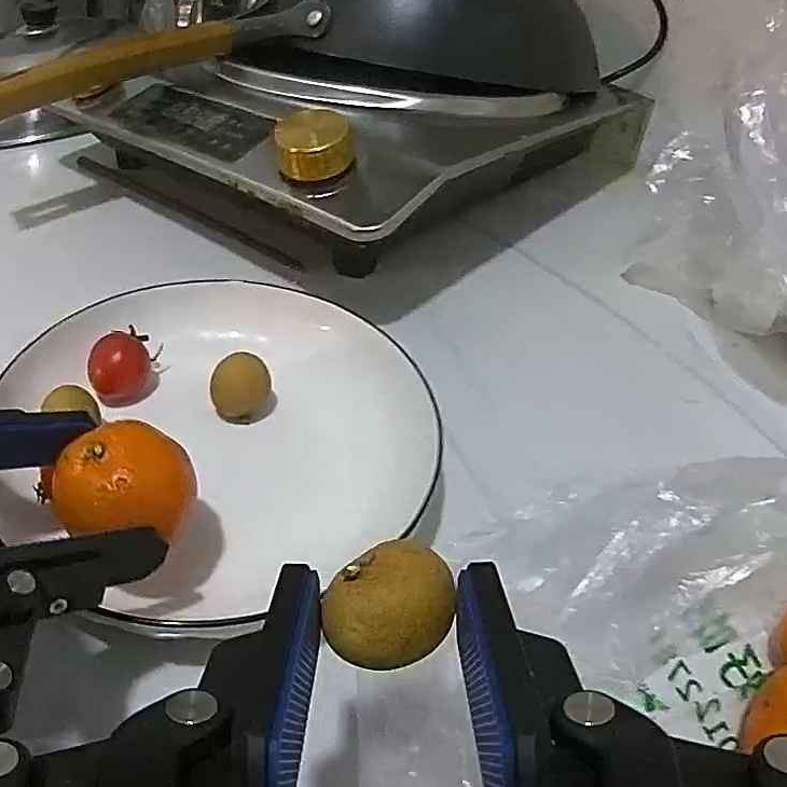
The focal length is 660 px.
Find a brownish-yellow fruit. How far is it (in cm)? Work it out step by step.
Position in the image: (386, 604)
Edge pixels: (339, 658), (441, 557)
Size in the image = √((441 - 339)² + (658 - 557)²) = 144 px
Actual size ≈ 2.7 cm
Distance from the camera = focal length · actual size / size in the image = 660 · 2.7 / 144 = 12.4 cm
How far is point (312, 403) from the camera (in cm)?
27.9
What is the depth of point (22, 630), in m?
0.128
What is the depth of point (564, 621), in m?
0.173
